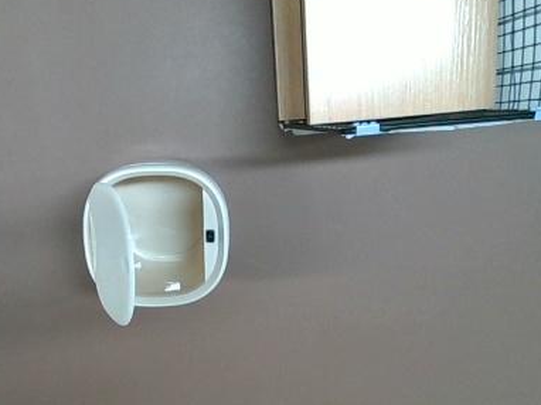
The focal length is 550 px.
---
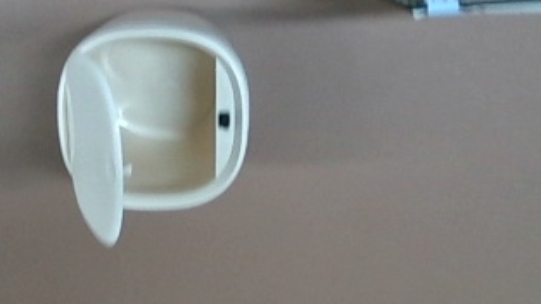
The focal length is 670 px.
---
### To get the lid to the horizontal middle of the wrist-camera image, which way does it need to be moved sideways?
Right.

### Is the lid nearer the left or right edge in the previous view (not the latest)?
Left.

